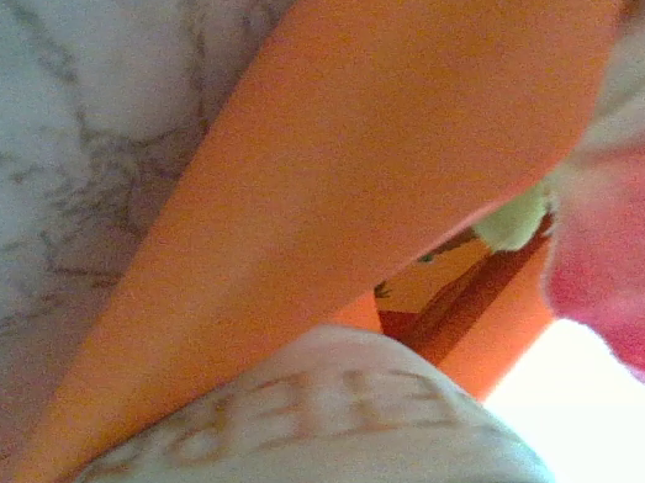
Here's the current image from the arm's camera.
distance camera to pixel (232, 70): 61 millimeters
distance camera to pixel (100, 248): 65 millimeters
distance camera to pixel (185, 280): 55 millimeters
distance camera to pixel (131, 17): 43 millimeters
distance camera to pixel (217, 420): 60 millimeters
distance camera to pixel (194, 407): 66 millimeters
